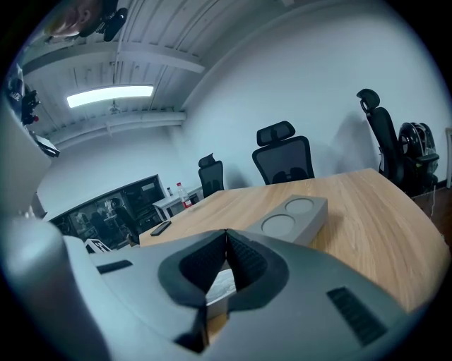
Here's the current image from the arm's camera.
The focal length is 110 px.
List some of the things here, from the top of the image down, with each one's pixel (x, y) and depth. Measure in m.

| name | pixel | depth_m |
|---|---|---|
| black mesh office chair | [282, 158] | 0.883 |
| black mesh office chair | [210, 172] | 1.600 |
| clear plastic bottle | [183, 194] | 0.757 |
| white side table | [164, 204] | 1.558 |
| gray block with recesses | [299, 218] | 0.208 |
| black smartphone | [163, 225] | 0.599 |

